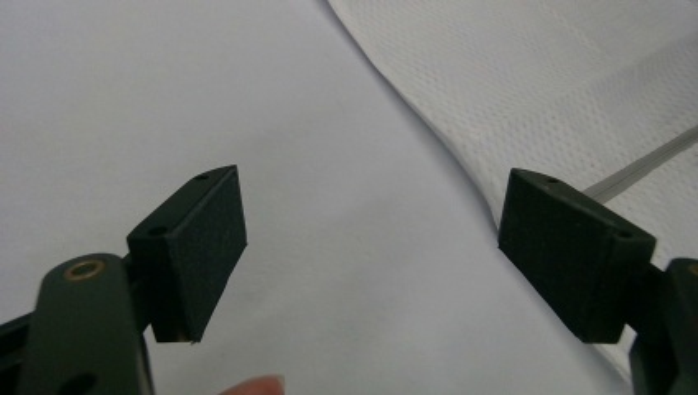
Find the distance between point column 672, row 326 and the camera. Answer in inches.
2.4 in.

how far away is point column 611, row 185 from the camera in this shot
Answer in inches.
8.8 in.

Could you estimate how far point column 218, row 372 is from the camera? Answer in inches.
5.6 in.

